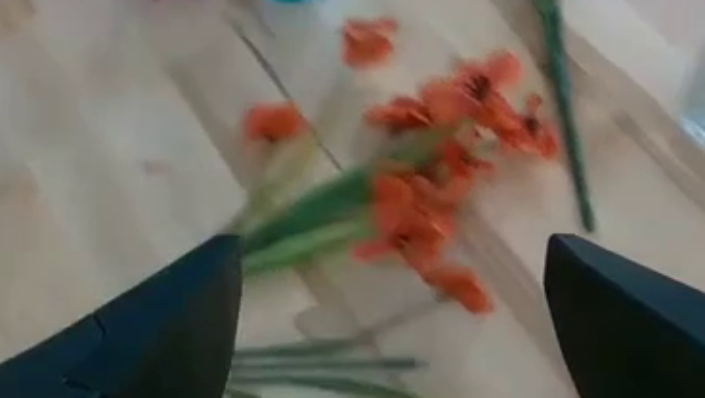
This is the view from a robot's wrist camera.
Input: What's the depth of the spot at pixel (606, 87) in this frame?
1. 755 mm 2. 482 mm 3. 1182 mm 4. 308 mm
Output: 4
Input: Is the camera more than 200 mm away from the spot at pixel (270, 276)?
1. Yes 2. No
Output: 1
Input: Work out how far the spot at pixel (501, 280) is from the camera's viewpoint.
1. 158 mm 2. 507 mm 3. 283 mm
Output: 3
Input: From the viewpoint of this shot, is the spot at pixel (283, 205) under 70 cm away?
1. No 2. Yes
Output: 2
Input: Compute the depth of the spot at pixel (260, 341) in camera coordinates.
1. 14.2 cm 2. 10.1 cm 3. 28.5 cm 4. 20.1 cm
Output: 3
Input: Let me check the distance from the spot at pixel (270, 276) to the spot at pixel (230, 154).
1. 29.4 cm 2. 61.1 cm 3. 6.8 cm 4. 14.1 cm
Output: 3
